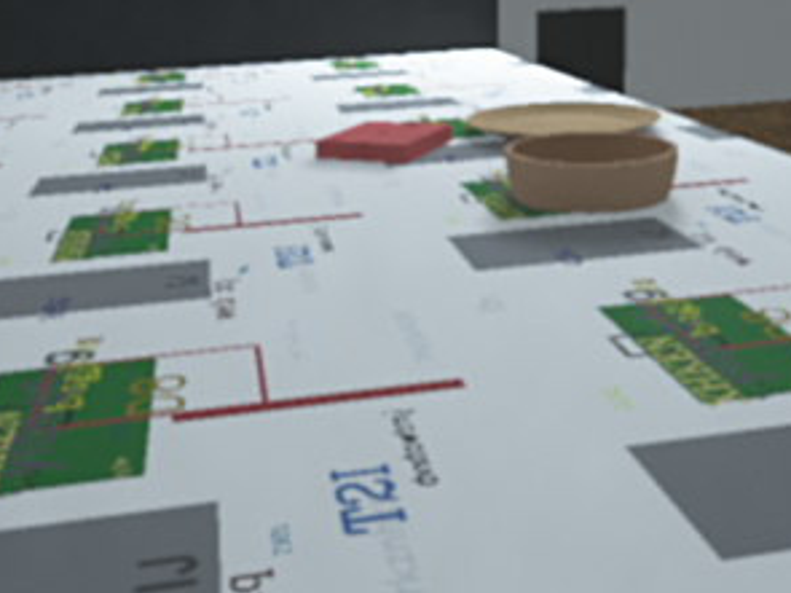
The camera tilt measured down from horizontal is 20°.
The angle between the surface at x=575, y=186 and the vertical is 9°.
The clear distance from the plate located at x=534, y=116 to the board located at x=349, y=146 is 17 mm.
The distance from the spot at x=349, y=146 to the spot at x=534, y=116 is 210 mm.
